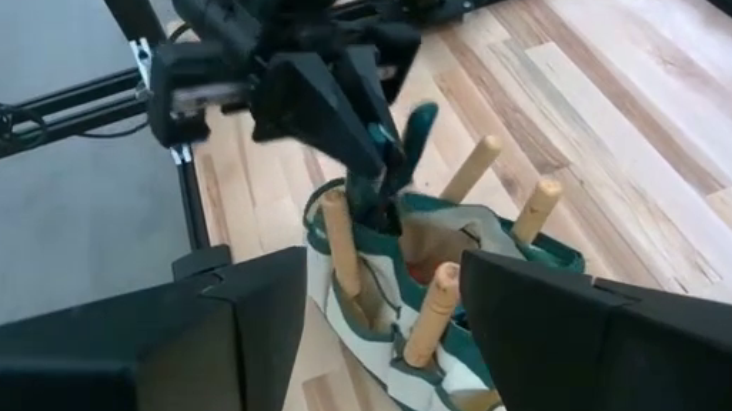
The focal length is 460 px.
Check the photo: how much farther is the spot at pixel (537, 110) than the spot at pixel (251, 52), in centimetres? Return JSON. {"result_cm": 31.7}
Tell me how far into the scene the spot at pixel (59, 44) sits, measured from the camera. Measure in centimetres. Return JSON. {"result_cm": 202.3}
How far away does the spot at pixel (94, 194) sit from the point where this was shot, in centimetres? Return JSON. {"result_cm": 159.0}
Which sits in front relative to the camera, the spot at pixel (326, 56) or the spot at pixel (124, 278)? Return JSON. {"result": "spot at pixel (326, 56)"}
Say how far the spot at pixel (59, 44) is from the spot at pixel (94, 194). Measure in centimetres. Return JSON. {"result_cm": 94.5}
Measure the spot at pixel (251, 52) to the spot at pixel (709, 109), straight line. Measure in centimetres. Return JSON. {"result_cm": 54.9}
